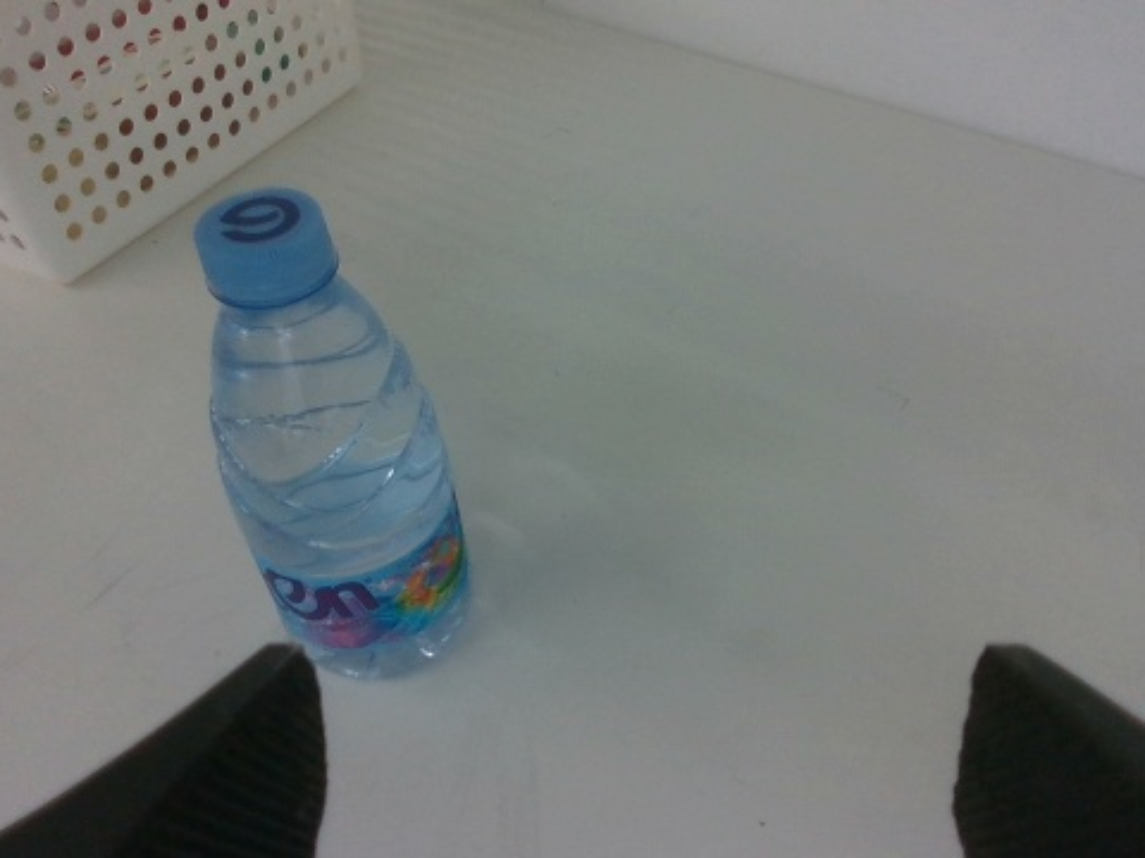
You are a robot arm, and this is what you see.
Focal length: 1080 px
- open gripper how much for the blue cap near (265,249) (centimeters)?
= 3.0
- open gripper how much for the bottle near (330,444) (centimeters)?
= 6.0
